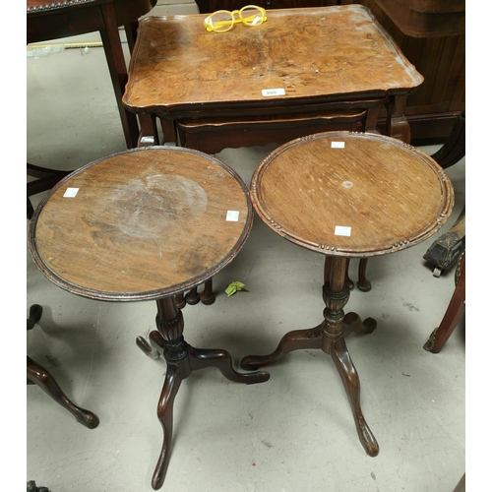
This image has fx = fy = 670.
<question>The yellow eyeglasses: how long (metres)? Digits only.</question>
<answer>0.14</answer>
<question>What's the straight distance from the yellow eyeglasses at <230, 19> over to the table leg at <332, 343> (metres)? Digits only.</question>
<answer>0.77</answer>
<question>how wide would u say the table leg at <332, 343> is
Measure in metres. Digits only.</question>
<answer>0.27</answer>
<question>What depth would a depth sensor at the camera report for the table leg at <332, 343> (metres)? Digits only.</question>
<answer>1.33</answer>
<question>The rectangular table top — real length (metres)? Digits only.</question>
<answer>0.56</answer>
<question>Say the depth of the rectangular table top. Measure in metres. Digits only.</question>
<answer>1.39</answer>
